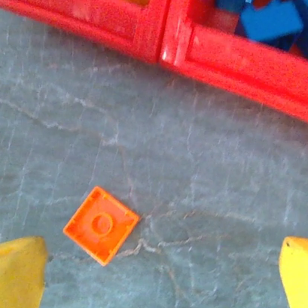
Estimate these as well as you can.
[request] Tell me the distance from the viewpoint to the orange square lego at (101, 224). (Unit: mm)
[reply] Depth: 172 millimetres.
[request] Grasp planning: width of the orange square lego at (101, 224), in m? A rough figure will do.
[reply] That'd be about 0.03 metres.
